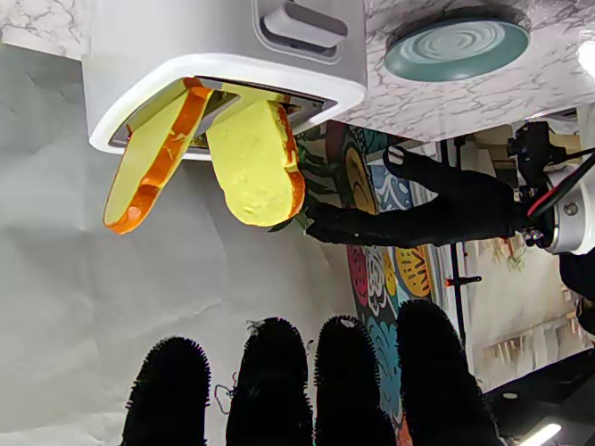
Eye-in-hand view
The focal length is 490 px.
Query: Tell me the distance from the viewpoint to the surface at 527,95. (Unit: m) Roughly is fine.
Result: 0.84 metres from the camera.
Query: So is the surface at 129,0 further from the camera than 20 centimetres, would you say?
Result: Yes
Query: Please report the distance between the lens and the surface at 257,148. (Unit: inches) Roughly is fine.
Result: It's roughly 14 inches from the lens.
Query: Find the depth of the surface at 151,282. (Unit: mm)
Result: Close to 944 millimetres.
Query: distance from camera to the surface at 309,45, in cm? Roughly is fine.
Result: The surface at 309,45 sits about 27 centimetres away.
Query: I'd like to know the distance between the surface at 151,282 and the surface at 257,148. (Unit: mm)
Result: ~661 millimetres
